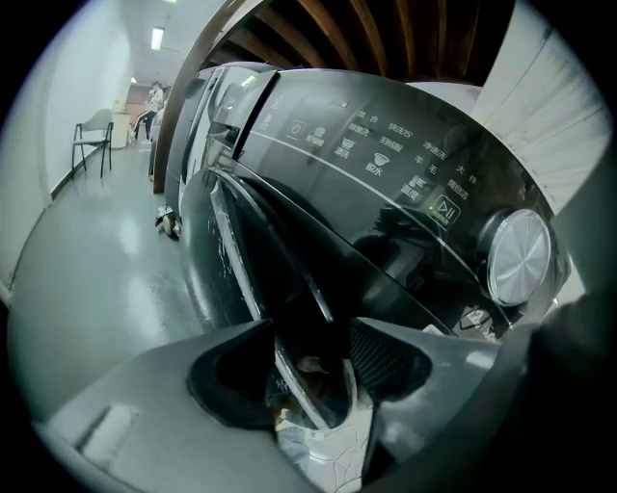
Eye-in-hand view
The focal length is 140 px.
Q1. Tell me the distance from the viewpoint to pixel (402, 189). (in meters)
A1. Approximately 0.080 m

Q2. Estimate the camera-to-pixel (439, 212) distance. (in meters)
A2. Approximately 0.071 m

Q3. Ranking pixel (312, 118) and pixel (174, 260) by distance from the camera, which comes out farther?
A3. Pixel (174, 260)

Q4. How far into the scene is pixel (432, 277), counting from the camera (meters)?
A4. Approximately 0.080 m

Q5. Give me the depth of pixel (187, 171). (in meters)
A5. Approximately 0.482 m

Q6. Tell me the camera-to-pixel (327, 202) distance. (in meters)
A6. Approximately 0.108 m

